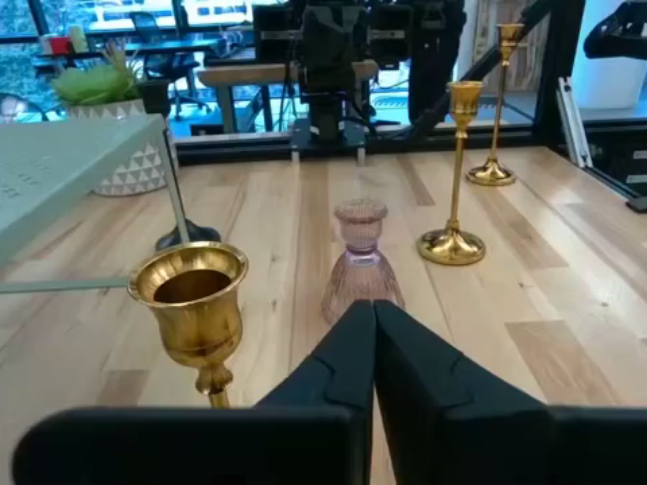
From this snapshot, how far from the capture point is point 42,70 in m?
4.06

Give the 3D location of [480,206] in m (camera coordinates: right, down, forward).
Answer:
(0.192, -0.044, 0.528)

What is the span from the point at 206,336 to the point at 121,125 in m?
0.27

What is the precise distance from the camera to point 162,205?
595 millimetres

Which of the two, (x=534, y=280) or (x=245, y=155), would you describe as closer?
(x=534, y=280)

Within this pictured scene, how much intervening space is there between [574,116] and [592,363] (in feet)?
1.62

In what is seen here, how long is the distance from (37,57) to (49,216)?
4.87 metres

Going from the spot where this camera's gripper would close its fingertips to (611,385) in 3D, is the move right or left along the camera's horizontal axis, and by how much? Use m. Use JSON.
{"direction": "right", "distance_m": 0.174}

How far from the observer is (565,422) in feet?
0.11

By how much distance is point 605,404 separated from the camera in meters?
0.26

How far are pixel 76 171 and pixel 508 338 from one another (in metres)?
0.30

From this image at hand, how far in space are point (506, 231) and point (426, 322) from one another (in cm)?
18.9

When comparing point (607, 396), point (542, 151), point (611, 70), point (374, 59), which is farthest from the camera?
point (611, 70)

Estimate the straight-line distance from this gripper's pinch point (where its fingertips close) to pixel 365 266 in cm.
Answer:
22.7

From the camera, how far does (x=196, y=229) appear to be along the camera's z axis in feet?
1.57

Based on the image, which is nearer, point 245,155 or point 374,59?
point 374,59

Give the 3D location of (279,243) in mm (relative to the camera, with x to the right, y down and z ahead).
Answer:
(-47, 1, 479)

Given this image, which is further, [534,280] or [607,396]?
[534,280]

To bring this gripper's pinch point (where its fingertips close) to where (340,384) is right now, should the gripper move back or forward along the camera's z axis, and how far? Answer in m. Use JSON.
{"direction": "back", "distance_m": 0.045}

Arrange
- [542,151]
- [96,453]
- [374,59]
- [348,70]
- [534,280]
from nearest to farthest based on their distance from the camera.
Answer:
[96,453]
[534,280]
[374,59]
[348,70]
[542,151]

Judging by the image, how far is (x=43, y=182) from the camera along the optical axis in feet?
0.74

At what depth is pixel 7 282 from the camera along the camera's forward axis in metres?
0.44

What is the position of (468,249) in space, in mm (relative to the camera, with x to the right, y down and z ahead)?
(141, 7, 420)

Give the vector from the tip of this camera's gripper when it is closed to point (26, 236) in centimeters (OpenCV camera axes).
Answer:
(-13.9, -2.3, 7.7)

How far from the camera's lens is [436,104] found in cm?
69.8

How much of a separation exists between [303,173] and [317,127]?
100 mm

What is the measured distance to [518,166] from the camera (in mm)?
645
